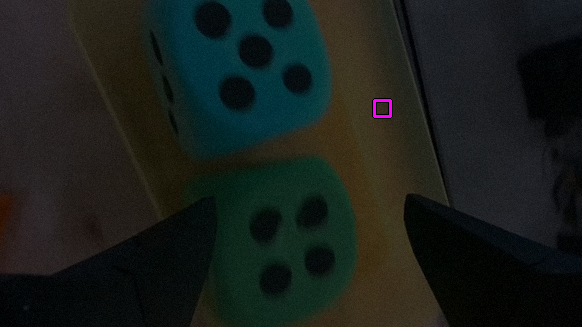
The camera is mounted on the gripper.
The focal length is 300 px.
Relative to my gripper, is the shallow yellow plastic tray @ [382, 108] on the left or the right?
right
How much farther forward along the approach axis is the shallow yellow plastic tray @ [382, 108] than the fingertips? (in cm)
18.7 cm
